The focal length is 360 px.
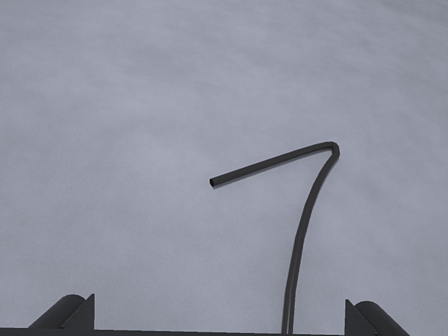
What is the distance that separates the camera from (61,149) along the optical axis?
0.684 ft

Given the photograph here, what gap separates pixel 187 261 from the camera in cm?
17.9

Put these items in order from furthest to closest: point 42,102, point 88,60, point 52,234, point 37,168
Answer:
point 88,60 → point 42,102 → point 37,168 → point 52,234

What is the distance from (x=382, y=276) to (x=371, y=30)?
32.9cm

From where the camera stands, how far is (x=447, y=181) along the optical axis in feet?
0.875

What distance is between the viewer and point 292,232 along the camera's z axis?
205 mm

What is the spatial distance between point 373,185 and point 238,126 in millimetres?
102

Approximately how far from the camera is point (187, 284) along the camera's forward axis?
0.562 feet

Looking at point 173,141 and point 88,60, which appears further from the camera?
point 88,60

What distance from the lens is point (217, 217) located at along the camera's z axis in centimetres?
20.0

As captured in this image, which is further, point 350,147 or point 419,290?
point 350,147

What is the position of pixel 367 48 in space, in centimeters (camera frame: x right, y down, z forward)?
(15.6, -13.0, 39.0)

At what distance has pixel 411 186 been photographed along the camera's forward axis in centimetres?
25.4

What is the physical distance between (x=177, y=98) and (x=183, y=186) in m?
0.081

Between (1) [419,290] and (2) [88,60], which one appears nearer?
(1) [419,290]

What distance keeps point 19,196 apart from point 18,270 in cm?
4.1

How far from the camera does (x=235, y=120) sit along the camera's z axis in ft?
0.853

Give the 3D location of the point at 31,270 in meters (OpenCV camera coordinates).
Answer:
(-0.086, 0.045, 0.160)

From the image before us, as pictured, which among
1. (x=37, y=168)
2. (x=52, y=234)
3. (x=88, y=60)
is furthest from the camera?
(x=88, y=60)

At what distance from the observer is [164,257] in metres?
0.178

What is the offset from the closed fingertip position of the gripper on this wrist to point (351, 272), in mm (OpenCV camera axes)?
(71, 3, 75)

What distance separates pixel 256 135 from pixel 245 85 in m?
0.059

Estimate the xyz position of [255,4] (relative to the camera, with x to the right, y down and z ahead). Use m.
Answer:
(0.035, -0.183, 0.402)

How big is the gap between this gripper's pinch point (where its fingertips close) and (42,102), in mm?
185

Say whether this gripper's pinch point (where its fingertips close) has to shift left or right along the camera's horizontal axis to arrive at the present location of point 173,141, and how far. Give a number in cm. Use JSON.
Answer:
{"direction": "left", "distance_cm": 3.1}

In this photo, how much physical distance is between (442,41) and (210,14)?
0.990ft
